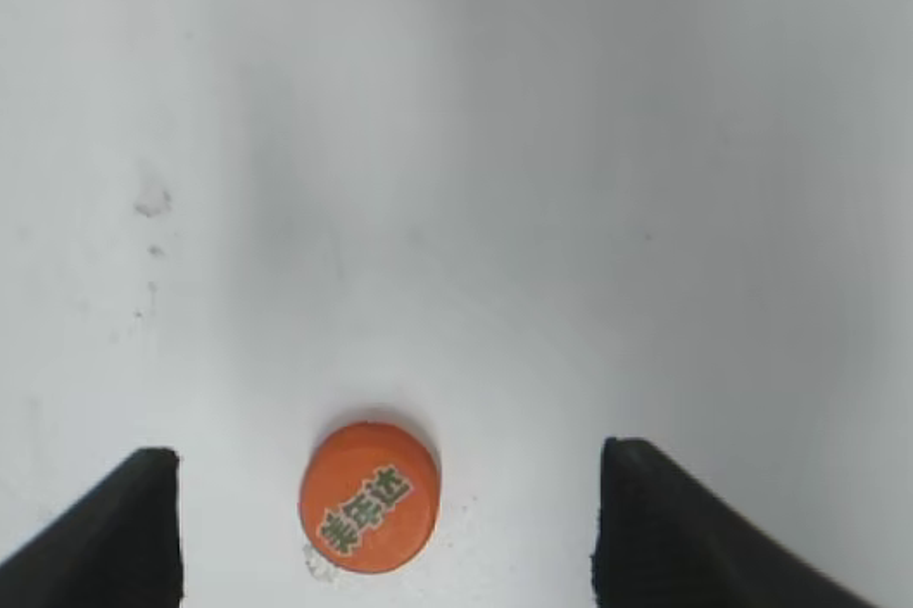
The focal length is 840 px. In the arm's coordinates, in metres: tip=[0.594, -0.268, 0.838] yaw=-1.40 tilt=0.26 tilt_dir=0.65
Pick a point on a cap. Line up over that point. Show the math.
Cap: pixel (370, 493)
Going straight down, the gripper lands at: (418, 404)
Error right in the picture: about -0.009 m
Error up in the picture: about -0.017 m
Picture right, in the arm's axes = (cos(yaw), sin(yaw)) = (cos(-1.40), sin(-1.40)) = (0.170, -0.985)
Picture up, in the arm's axes = (-sin(yaw), cos(yaw)) = (0.985, 0.170)
Move = error right * picture right + error up * picture up = -0.009 * (0.170, -0.985) + (-0.017) * (0.985, 0.170) = (-0.018, 0.006) m
Goal = tip + move = (0.594, -0.268) + (-0.018, 0.006) = (0.576, -0.262) m
Length of the move = sqrt((-0.018)^2 + 0.006^2) = 0.019 m
Lined up before the move (within 0.02 m)? 0.019 < 0.02, so yes
